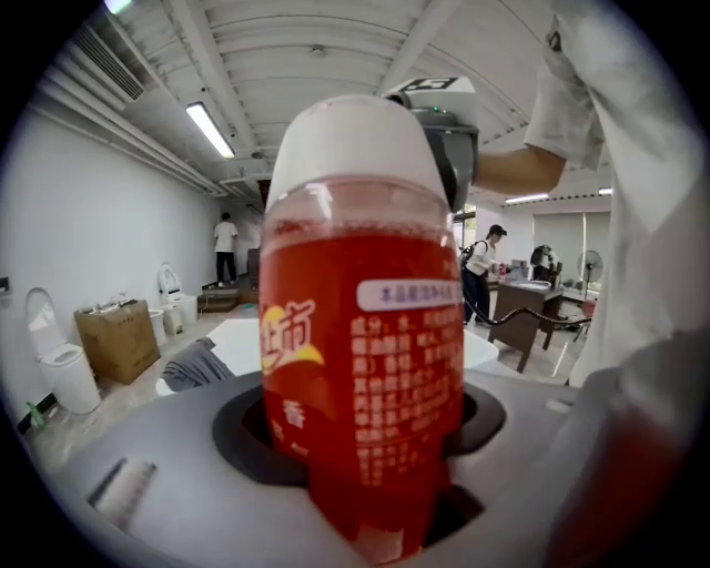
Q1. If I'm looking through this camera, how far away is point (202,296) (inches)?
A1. 104.6 in

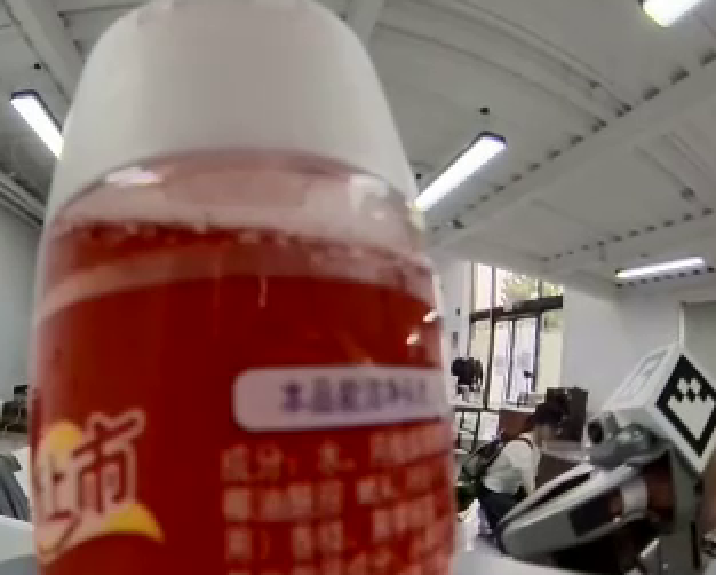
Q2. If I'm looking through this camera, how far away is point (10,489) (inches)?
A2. 23.6 in

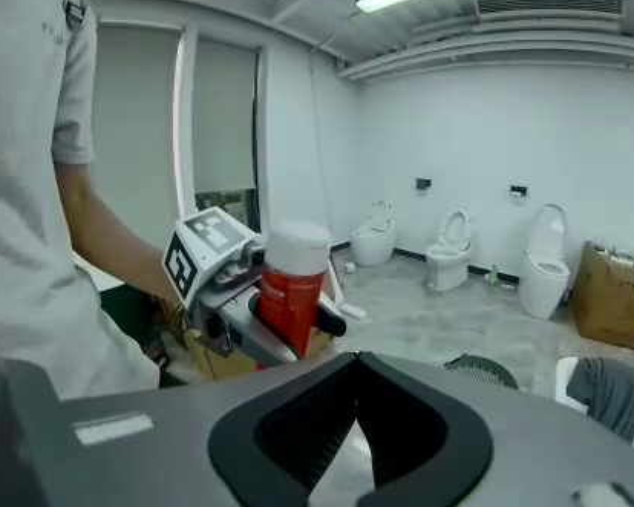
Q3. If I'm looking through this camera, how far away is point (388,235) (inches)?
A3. 109.2 in

